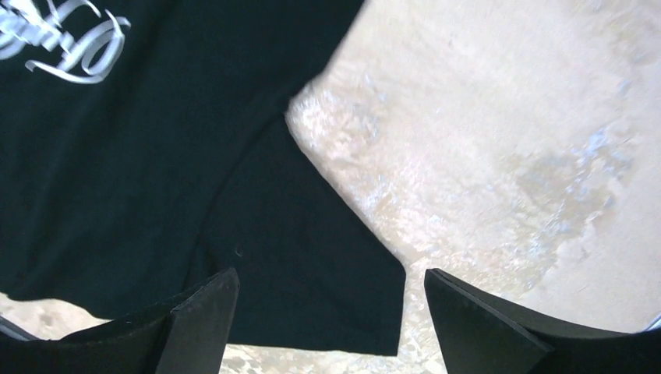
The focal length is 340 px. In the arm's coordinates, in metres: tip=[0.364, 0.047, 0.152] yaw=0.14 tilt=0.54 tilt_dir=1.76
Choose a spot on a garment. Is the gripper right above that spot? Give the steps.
Garment: at (164, 188)
Going straight down, the gripper lands at: (336, 202)
Gap right in the picture ≈ -0.144 m
Gap up in the picture ≈ 0.011 m
Picture right, in the arm's axes = (cos(yaw), sin(yaw)) = (cos(0.14), sin(0.14)) = (0.990, 0.140)
Picture up, in the arm's axes = (-sin(yaw), cos(yaw)) = (-0.140, 0.990)
Move = gap right × picture right + gap up × picture up = -0.144 × (0.990, 0.140) + 0.011 × (-0.140, 0.990) = (-0.144, -0.009) m
New position = tip + move = (0.364, 0.047) + (-0.144, -0.009) = (0.220, 0.038) m
Length of the move = √((-0.144)² + (-0.009)²) = 0.144 m
Lined up (within 0.02 m)? 0.144 ≥ 0.02, so no
